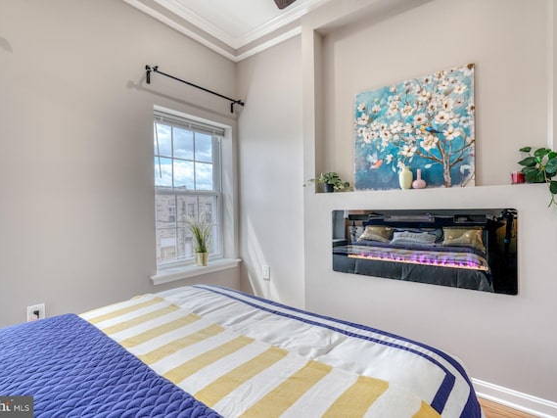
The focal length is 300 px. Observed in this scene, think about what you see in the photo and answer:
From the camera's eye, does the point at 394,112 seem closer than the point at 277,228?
Yes

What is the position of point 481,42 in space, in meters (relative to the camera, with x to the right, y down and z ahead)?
(1.28, -1.05, 1.89)

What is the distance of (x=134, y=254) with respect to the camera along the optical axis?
2308 mm

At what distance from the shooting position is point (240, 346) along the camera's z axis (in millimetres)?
1048

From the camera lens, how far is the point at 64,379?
0.84 metres

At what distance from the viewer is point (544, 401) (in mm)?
1650

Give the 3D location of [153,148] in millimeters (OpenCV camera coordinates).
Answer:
(-1017, -493, 2429)

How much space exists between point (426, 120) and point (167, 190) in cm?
214

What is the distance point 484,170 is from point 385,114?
764 mm

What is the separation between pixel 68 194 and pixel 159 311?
116 cm

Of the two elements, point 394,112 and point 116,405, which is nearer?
point 116,405

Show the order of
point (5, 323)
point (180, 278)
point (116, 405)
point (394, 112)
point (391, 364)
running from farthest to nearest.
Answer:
point (180, 278) > point (394, 112) > point (5, 323) > point (391, 364) > point (116, 405)

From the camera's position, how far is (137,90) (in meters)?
2.33

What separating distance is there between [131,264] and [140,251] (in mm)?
120

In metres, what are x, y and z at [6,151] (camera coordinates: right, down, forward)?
(-1.56, -0.33, 1.72)

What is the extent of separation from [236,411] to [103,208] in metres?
1.88

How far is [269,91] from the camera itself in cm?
290

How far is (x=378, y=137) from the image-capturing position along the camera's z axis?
7.42ft

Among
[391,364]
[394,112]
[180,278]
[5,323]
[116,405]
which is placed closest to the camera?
[116,405]

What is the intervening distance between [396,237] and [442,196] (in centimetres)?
41

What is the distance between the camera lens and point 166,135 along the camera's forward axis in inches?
105

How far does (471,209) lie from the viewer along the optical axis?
71.3 inches

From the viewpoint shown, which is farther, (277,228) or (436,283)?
(277,228)
